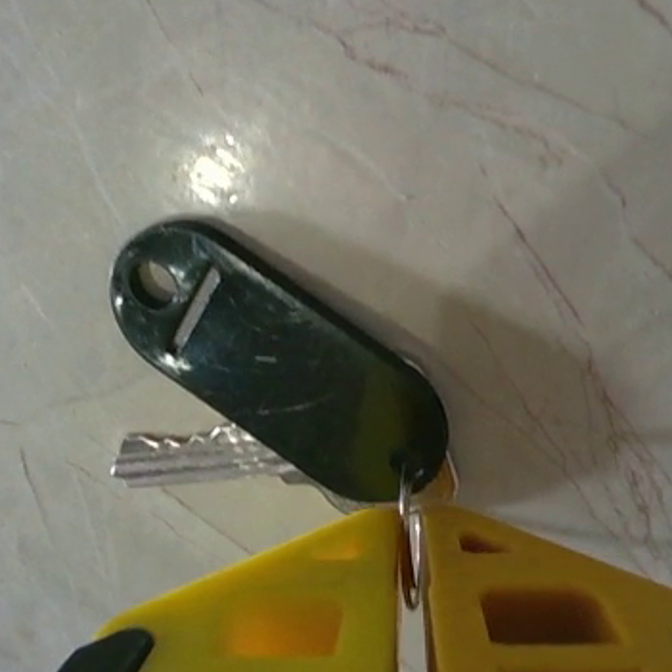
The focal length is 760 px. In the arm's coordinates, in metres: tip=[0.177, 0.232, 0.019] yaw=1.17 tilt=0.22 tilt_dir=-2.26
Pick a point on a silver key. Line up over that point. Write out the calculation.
Silver key: at (192, 458)
Going straight down, the gripper lands at: (423, 501)
Gap right in the image: about -0.035 m
Gap up in the image: about 0.000 m
Image right, in the arm's axes = (cos(yaw), sin(yaw)) = (cos(1.17), sin(1.17)) = (0.390, 0.921)
Image up, in the arm's axes = (-sin(yaw), cos(yaw)) = (-0.921, 0.390)
Move = gap right * image right + gap up * image up = -0.035 * (0.390, 0.921) + 0.000 * (-0.921, 0.390) = (-0.014, -0.032) m
Goal = tip + move = (0.177, 0.232) + (-0.014, -0.032) = (0.163, 0.200) m
Distance to move = sqrt((-0.014)^2 + (-0.032)^2) = 0.035 m
Lined up before moving (within 0.02 m)? 0.035 >= 0.02, so no
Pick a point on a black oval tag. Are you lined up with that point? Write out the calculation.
Black oval tag: at (284, 360)
Going straight down, the gripper lands at: (423, 501)
Gap right in the image: about -0.018 m
Gap up in the image: about 0.021 m
Image right, in the arm's axes = (cos(yaw), sin(yaw)) = (cos(1.17), sin(1.17)) = (0.390, 0.921)
Image up, in the arm's axes = (-sin(yaw), cos(yaw)) = (-0.921, 0.390)
Move = gap right * image right + gap up * image up = -0.018 * (0.390, 0.921) + 0.021 * (-0.921, 0.390) = (-0.026, -0.008) m
Goal = tip + move = (0.177, 0.232) + (-0.026, -0.008) = (0.151, 0.224) m
Distance to move = sqrt((-0.026)^2 + (-0.008)^2) = 0.027 m
Lined up (within 0.02 m)? 0.027 >= 0.02, so no
